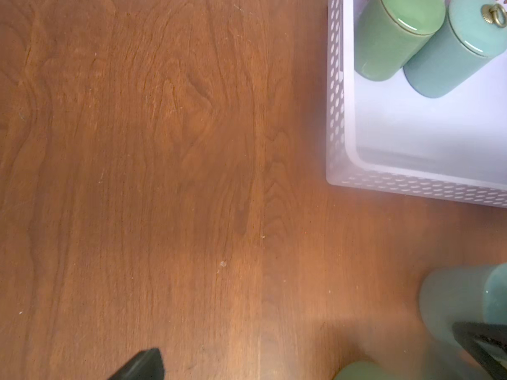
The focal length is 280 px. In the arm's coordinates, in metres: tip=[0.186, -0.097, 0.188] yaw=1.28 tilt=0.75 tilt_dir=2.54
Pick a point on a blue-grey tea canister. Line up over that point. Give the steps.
Blue-grey tea canister: pixel (478, 300)
Where the gripper would land: (242, 299)
Gap right in the image ≈ 0.187 m
Gap up in the image ≈ 0.002 m
Image right, in the arm's axes = (cos(yaw), sin(yaw)) = (cos(1.28), sin(1.28)) = (0.287, 0.958)
Image up, in the arm's axes = (-sin(yaw), cos(yaw)) = (-0.958, 0.287)
Move = gap right * image right + gap up * image up = 0.187 * (0.287, 0.958) + 0.002 * (-0.958, 0.287) = (0.052, 0.180) m
New position = tip + move = (0.186, -0.097) + (0.052, 0.180) = (0.238, 0.083) m
Distance to move = sqrt(0.052^2 + 0.180^2) = 0.187 m
Lined up to begin with (within 0.02 m)? 0.187 >= 0.02, so no
